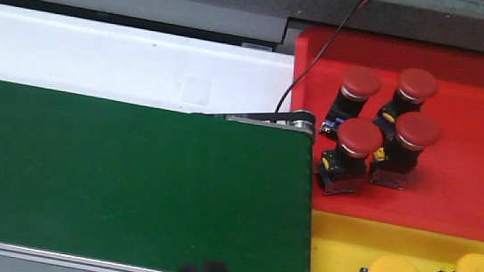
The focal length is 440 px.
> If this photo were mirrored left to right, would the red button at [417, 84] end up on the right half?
no
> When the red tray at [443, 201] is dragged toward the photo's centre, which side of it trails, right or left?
right
